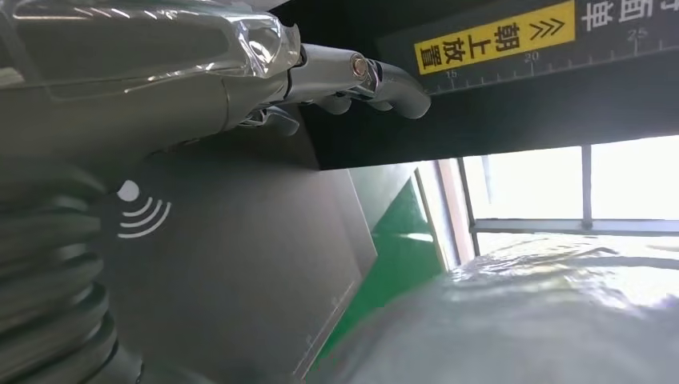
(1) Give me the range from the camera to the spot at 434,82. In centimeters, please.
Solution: About 27.1 cm.
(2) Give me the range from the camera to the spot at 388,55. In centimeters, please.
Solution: About 27.5 cm.
